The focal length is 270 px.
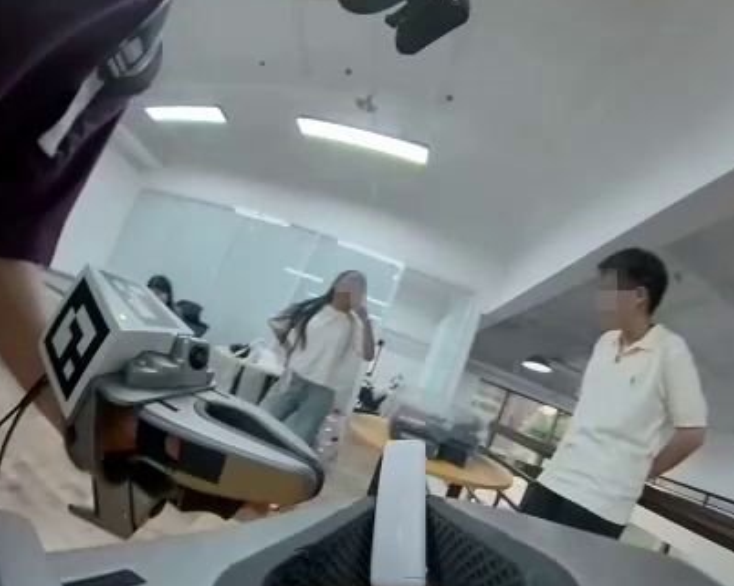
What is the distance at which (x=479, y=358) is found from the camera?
15.332ft

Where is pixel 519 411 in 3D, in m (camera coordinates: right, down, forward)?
(2.792, 2.083, 4.249)

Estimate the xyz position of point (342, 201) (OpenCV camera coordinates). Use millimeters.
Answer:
(-362, -1323, 4062)

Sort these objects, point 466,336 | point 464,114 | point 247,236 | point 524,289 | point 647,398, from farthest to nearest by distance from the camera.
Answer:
point 247,236 → point 466,336 → point 464,114 → point 524,289 → point 647,398

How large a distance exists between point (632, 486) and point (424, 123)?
10.892ft

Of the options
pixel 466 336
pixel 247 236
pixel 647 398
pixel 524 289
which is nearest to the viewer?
pixel 647 398

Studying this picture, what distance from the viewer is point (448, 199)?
3.443 m

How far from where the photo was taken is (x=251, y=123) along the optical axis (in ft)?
11.354

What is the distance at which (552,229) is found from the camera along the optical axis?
6.396 ft

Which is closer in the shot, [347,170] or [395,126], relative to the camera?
[395,126]

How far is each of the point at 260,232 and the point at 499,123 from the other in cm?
331.0

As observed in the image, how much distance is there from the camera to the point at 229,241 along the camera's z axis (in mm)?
4042

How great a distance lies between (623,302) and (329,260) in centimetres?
343.1

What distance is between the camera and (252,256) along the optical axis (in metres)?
3.933

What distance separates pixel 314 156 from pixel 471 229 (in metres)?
2.275

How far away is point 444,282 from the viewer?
142.69 inches

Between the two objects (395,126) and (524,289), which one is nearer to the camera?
(524,289)

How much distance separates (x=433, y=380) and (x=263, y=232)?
3.193 m

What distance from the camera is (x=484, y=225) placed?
138.63 inches

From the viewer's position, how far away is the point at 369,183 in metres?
3.677

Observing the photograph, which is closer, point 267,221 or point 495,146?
point 495,146

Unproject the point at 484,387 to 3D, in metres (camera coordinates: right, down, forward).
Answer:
(2.119, 1.654, 4.462)

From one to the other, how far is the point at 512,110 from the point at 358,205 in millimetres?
2304
